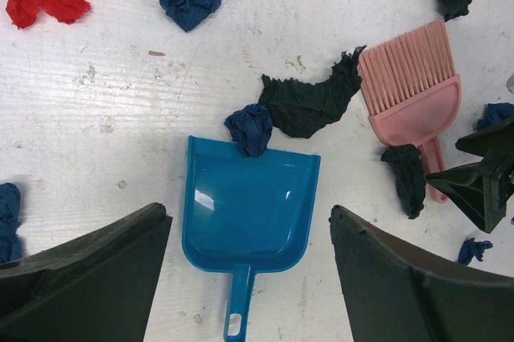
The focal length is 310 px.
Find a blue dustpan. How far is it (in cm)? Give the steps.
Pixel: (250, 194)
Opposite edges: (182, 234), (303, 253)
Apparent size = √((303 − 182)² + (253 − 234)²) = 122 px
Physical size ≈ 11.3 cm
Depth = focal length × physical size / apparent size = 310 × 11.3 / 122 = 28.7 cm
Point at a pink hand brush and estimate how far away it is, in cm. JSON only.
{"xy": [412, 85], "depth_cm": 32.9}
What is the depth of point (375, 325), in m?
0.089
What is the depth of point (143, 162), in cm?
25.6
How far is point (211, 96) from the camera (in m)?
0.266
